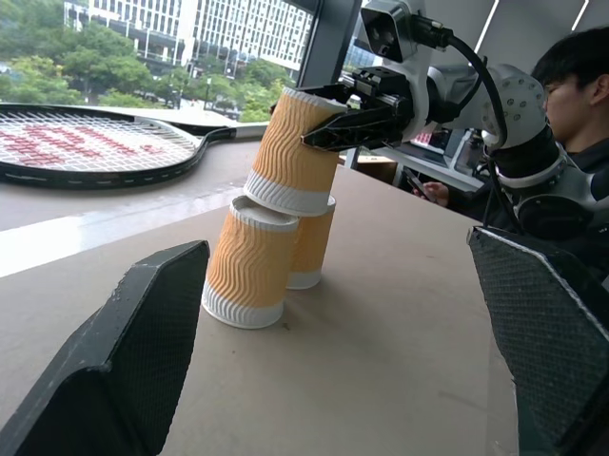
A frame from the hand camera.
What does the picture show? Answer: A robot arm's gripper holds an orange-and-white paper cup on top of two others on a table, with a racket lying by the window and a person in the background.
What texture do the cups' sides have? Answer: Wavy vertical ridges
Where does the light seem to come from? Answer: Daylight through the windows
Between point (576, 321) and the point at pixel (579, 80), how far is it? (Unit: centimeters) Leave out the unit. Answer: 109.2
